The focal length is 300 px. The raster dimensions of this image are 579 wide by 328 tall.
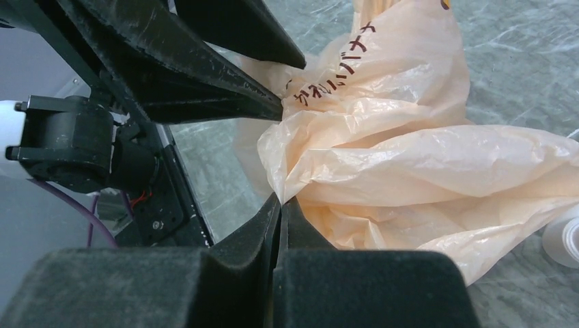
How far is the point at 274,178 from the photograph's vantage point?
0.128 m

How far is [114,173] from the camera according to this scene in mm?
337

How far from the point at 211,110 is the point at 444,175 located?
0.121 meters

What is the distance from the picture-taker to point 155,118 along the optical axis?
15.5 centimetres

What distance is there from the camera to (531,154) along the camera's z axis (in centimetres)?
12.4

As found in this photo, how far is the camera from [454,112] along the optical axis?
5.90 inches

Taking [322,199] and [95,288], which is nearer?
[95,288]

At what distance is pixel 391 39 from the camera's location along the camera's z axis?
14.3 cm

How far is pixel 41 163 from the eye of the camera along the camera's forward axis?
266 millimetres

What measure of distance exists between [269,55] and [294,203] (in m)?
0.095

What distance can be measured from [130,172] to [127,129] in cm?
11.1

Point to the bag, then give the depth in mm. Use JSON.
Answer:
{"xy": [382, 157], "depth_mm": 126}

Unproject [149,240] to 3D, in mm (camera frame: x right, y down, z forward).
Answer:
(-181, 97, 367)

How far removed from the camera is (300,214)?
11.1 cm

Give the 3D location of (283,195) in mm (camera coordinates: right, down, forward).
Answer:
(-5, 14, 127)

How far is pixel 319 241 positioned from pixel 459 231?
9.9 cm

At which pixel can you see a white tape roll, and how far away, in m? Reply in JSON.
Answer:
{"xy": [566, 240], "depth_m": 0.189}

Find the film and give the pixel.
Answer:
(280,200)

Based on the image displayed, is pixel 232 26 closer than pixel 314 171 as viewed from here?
No

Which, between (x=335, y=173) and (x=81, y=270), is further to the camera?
(x=335, y=173)
